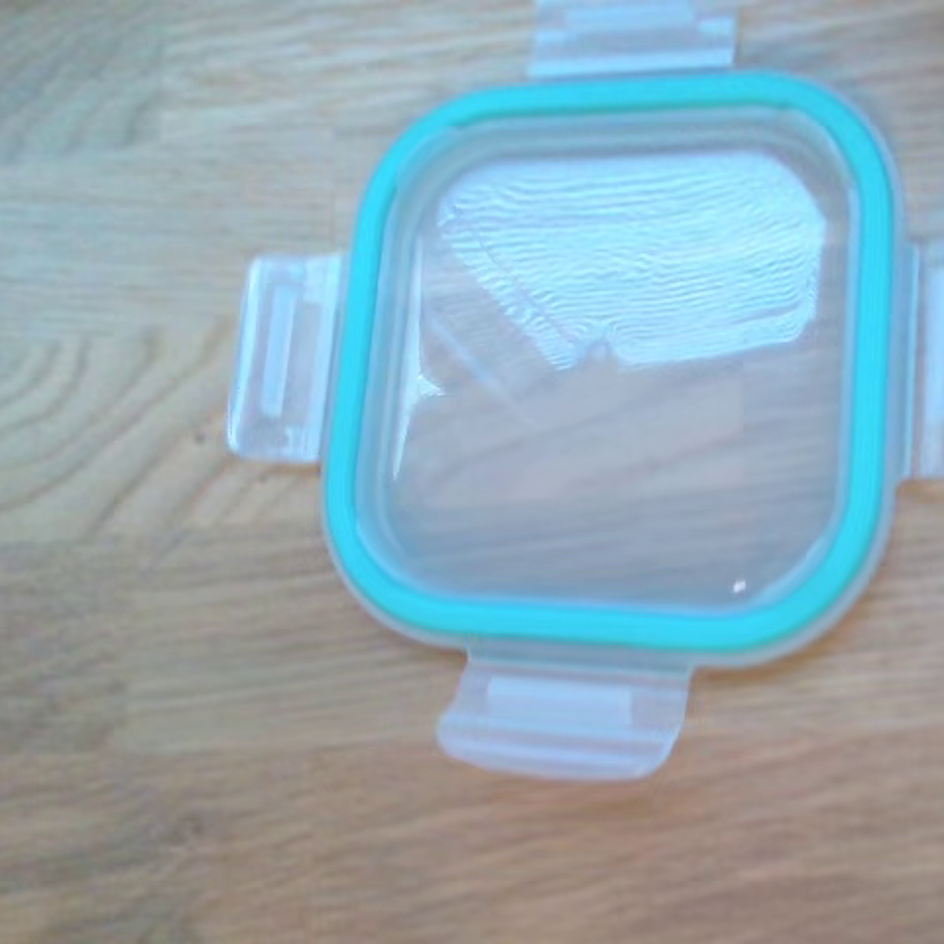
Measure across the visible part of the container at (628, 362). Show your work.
Physical size ≈ 15.1 cm
Edge pixels: (364, 605), (879, 139)
Size in the image = sqrt((879 - 364)^2 + (605 - 139)^2) = 695 px
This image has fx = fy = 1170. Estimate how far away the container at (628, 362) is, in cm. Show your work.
Distance = focal length * physical size / size in the image = 1170 * 15.1 / 695 = 25.4 cm
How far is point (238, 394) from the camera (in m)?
0.287
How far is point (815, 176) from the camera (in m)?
0.263
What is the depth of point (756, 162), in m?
0.267
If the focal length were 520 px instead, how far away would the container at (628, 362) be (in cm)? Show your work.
Distance = focal length * physical size / size in the image = 520 * 15.1 / 695 = 11.3 cm
